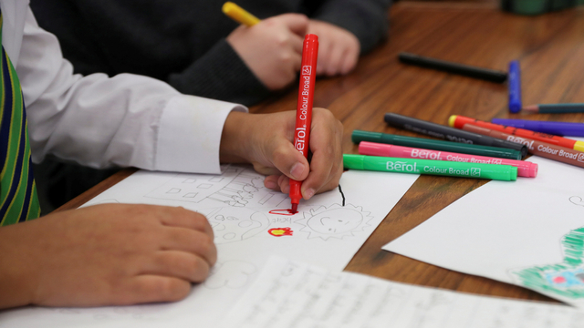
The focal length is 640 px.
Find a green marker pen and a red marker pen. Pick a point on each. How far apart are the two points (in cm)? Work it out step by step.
Green marker pen: pixel (431, 167), depth ~ 49.2 cm
Red marker pen: pixel (305, 108), depth ~ 47.0 cm
Gap in the image plane ~ 10.7 cm
Depth gap = 49.2 - 47.0 = 2.2 cm
Straight-line distance = sqrt(gap in the image plane**2 + depth gap**2) = sqrt(10.7**2 + 2.2**2) = 10.9 cm
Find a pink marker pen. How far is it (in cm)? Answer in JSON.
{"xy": [443, 156], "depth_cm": 49.9}
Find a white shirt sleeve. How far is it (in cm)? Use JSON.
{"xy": [114, 115], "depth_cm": 54.4}
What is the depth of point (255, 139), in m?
0.49
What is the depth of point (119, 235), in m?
0.39
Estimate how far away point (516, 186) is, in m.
0.47
